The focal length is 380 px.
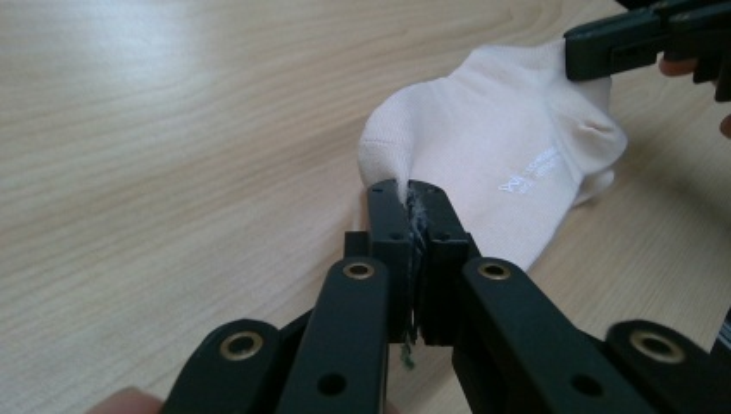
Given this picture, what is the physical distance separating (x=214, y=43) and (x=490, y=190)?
0.547 feet

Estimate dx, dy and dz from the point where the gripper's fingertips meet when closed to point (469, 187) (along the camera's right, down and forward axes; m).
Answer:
(0.033, -0.016, 0.039)

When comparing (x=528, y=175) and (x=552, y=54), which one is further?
(x=552, y=54)

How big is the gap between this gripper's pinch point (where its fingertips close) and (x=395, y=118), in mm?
37

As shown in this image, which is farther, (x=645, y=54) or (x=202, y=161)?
(x=645, y=54)

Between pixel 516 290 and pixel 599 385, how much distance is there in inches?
0.83

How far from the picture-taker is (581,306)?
0.177 meters

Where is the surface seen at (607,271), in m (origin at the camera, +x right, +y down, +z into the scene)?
(0.126, 0.034, 0.194)

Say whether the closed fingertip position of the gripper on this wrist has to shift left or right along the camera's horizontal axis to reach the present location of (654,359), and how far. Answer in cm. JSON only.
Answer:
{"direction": "right", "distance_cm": 3.2}

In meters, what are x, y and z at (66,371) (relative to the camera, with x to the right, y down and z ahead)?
(-0.089, 0.049, 0.110)

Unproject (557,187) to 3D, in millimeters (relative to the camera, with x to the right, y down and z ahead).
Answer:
(86, -9, 166)

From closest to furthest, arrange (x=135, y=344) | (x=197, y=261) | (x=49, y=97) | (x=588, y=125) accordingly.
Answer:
(x=135, y=344)
(x=197, y=261)
(x=49, y=97)
(x=588, y=125)

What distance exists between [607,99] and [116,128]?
24.4cm

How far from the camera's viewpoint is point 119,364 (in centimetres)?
11.4

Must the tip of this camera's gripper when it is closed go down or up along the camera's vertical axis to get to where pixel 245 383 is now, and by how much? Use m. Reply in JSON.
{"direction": "down", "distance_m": 0.017}

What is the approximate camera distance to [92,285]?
0.124 m

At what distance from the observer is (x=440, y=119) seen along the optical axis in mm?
161

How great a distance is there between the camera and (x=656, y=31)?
0.183m

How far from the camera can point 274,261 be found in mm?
147

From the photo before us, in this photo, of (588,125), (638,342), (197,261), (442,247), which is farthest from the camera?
(588,125)

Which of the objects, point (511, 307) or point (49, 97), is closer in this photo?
point (511, 307)

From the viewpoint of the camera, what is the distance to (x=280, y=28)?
0.229 metres

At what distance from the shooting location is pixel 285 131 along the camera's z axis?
185 mm

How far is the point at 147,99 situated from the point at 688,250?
0.308 metres

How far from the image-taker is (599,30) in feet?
0.619

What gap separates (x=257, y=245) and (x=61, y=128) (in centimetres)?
9.5

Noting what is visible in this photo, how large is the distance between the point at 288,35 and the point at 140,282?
16.8 cm
